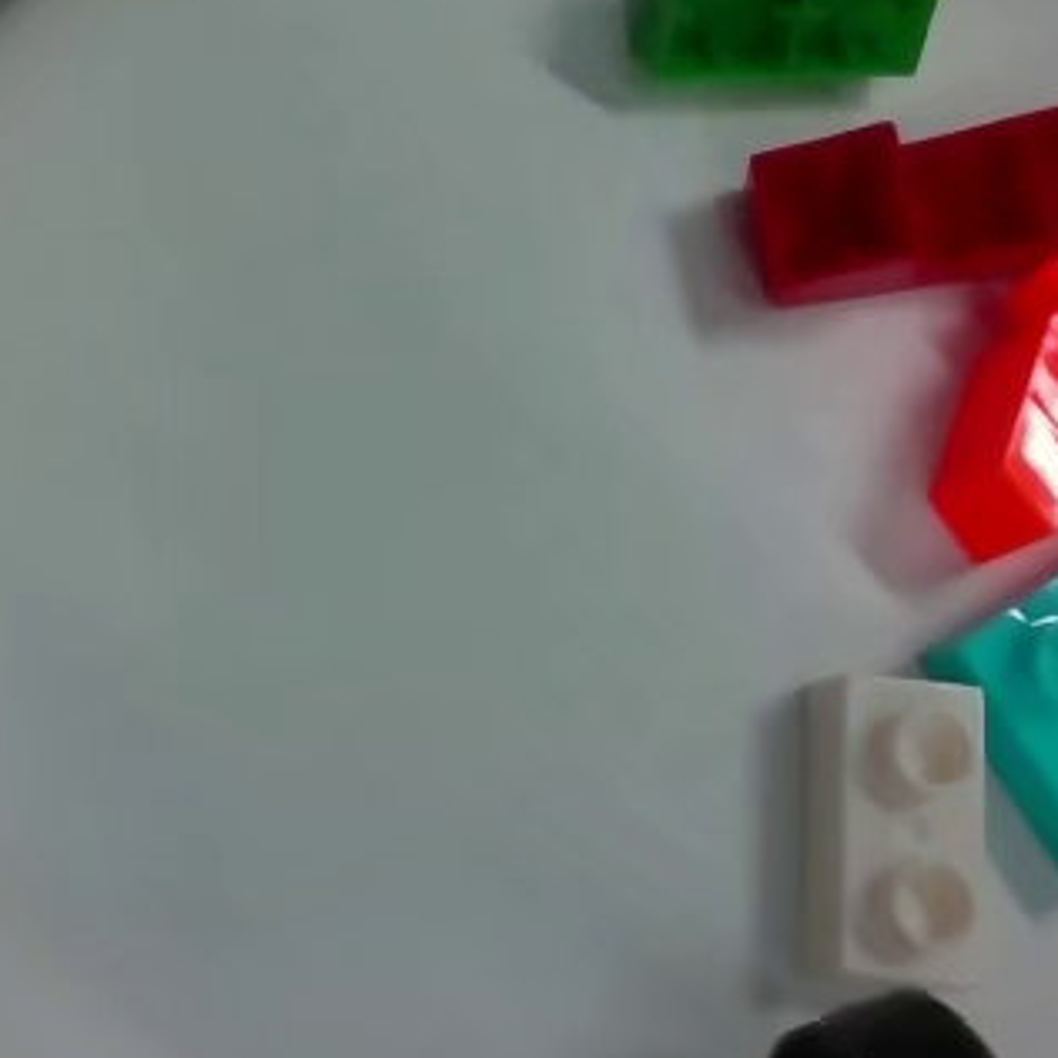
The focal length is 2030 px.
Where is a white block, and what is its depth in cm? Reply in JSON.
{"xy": [888, 825], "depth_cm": 21.3}
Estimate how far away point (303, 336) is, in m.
0.222
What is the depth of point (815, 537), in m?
0.227
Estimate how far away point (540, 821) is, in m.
0.215
